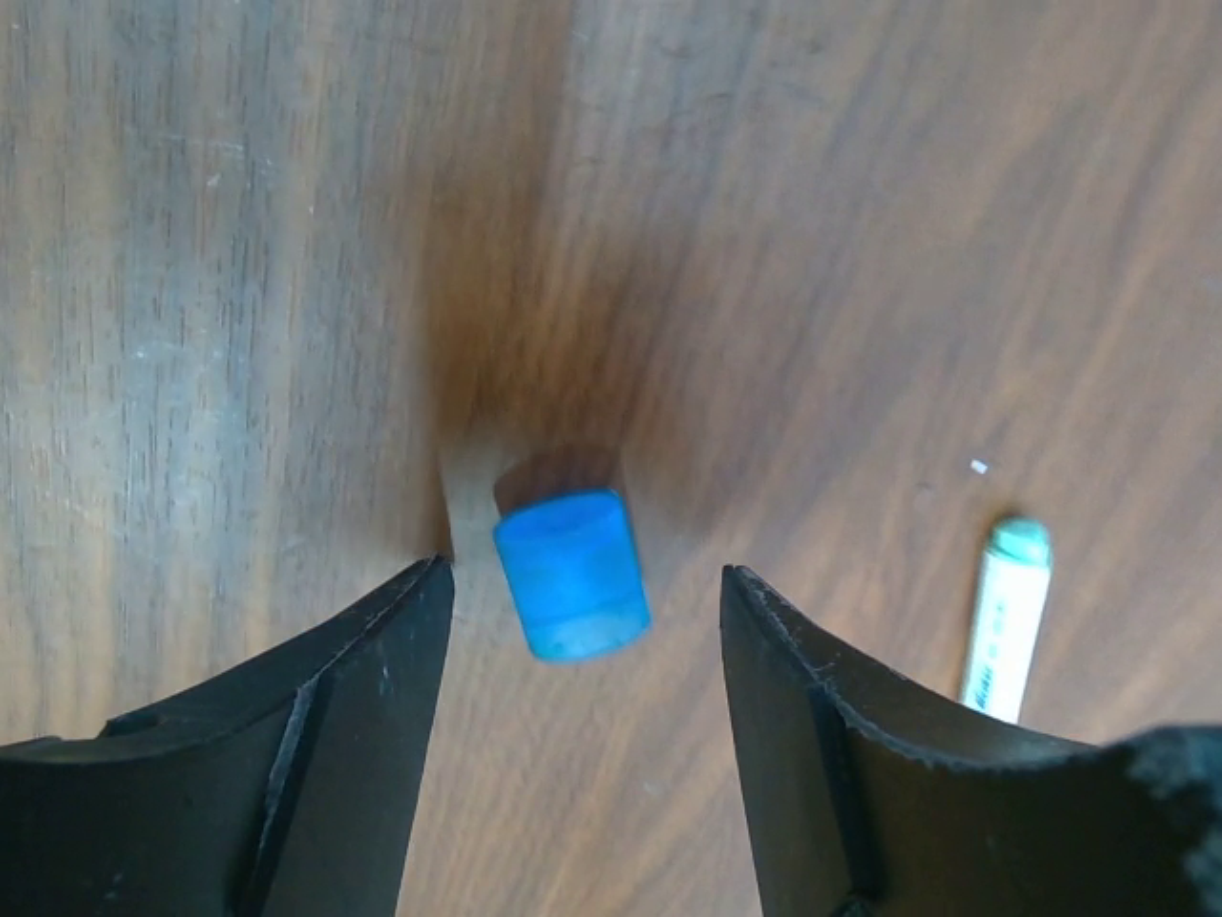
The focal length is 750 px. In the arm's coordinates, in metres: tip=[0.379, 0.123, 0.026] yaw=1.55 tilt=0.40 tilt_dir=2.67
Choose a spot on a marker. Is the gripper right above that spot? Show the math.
Marker: pixel (1016, 568)
Where the gripper would land: (581, 587)
Offset right in the picture ≈ 0.103 m
Offset up in the picture ≈ -0.011 m (as if seen from straight overhead; perspective puts the point's pixel above the landing spot)
Picture right, in the arm's axes = (cos(yaw), sin(yaw)) = (cos(1.55), sin(1.55)) = (0.021, 1.000)
Picture up, in the arm's axes = (-sin(yaw), cos(yaw)) = (-1.000, 0.021)
Move = offset right × picture right + offset up × picture up = 0.103 × (0.021, 1.000) + (-0.011) × (-1.000, 0.021) = (0.013, 0.103) m
Goal = tip + move = (0.379, 0.123) + (0.013, 0.103) = (0.392, 0.226) m
Length of the move = √(0.013² + 0.103²) = 0.104 m
Lined up (within 0.02 m)? 0.104 ≥ 0.02, so no
